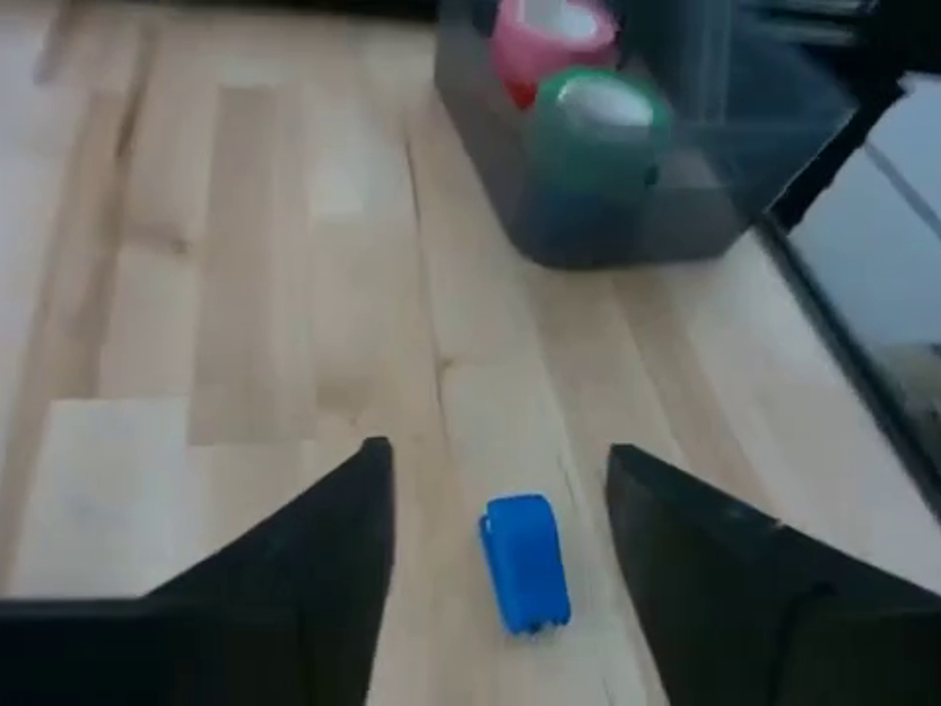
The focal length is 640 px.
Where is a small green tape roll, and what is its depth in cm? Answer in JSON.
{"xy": [600, 118], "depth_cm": 25.8}
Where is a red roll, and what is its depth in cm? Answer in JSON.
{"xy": [551, 32], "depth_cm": 31.3}
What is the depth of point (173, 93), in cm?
33.3
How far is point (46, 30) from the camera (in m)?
0.344
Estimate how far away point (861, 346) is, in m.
0.313
